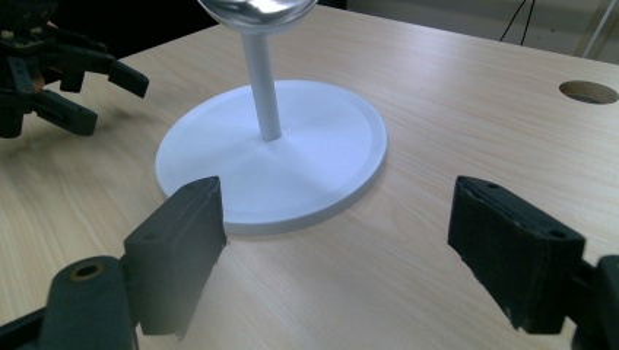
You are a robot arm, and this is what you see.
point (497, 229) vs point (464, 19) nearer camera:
point (497, 229)
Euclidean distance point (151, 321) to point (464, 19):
162 cm
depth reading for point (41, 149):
33 cm
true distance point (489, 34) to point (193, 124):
143 cm
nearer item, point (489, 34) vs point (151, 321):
point (151, 321)
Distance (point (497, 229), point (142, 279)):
8 cm
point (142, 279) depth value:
7 cm
